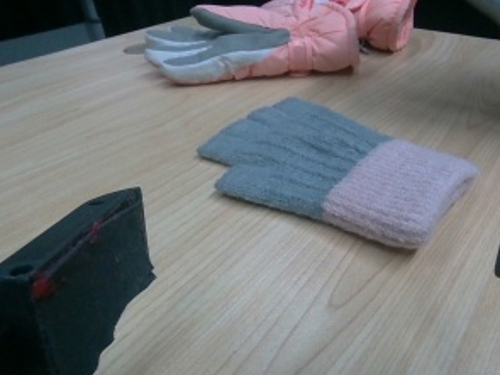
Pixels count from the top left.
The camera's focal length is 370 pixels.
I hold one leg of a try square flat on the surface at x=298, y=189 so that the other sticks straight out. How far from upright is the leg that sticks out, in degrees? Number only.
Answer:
5
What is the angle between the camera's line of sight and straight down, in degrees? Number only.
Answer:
54
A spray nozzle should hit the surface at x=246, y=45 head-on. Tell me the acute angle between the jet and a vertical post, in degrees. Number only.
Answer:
17
